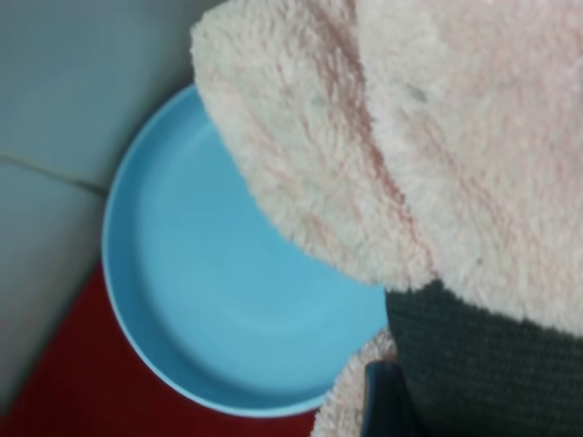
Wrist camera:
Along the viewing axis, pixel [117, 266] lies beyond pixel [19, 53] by 6.6cm.
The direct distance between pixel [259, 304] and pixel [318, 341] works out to 4.5cm.
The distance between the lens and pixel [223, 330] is 34.5cm.
